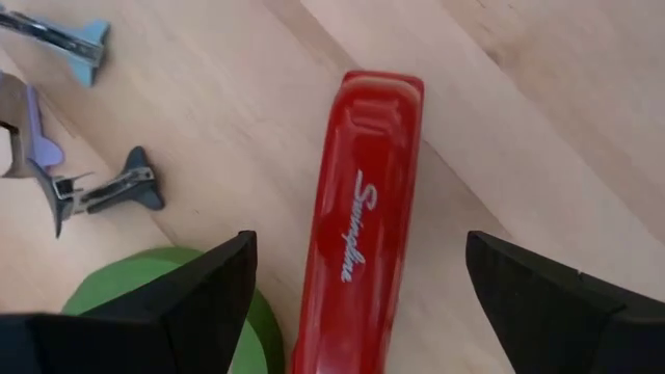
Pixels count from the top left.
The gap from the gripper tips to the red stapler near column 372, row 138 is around 0.036 m.
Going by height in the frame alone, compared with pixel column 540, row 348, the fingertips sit higher.
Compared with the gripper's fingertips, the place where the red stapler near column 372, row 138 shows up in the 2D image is higher.
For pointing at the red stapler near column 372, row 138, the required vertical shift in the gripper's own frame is up.
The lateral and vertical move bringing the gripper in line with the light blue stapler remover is 0.147 m to the left and 0.068 m up.
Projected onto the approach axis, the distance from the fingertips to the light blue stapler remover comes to 0.095 m.
